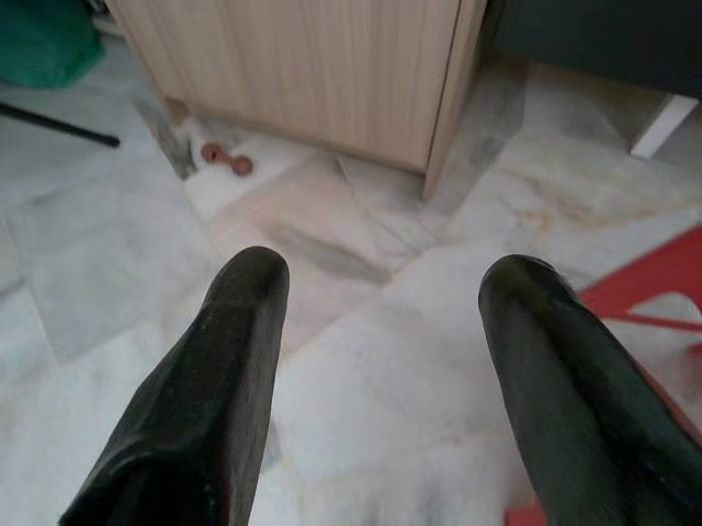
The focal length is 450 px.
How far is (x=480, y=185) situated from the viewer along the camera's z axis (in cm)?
88.7

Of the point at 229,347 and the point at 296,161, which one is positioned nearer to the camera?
the point at 229,347

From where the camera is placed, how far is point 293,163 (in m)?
0.917

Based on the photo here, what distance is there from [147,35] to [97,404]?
2.049 feet

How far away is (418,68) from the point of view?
2.009ft

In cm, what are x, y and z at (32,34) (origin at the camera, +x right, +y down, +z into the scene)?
(-67.9, -48.2, 93.0)

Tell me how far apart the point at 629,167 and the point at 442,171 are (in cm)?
38.4

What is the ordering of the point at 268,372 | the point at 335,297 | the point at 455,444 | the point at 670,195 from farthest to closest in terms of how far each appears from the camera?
1. the point at 670,195
2. the point at 335,297
3. the point at 455,444
4. the point at 268,372

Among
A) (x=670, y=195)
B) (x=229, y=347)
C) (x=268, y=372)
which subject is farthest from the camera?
(x=670, y=195)

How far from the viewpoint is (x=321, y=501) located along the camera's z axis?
63.8 cm

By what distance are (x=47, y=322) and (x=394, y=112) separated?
699 mm

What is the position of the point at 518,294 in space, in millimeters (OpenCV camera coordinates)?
(32, 6, 87)

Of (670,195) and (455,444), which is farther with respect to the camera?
(670,195)

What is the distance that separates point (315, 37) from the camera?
0.630 meters

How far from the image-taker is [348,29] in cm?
59.7

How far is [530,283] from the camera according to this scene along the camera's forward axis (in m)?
0.087

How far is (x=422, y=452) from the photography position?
0.666m

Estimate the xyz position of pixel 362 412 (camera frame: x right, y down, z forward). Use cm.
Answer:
(1.2, 23.5, 69.3)

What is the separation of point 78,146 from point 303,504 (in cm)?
85.6

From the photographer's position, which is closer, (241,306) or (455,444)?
(241,306)

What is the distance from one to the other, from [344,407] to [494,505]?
0.839 feet

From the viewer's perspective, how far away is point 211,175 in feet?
2.979

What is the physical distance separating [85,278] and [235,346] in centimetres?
88.8
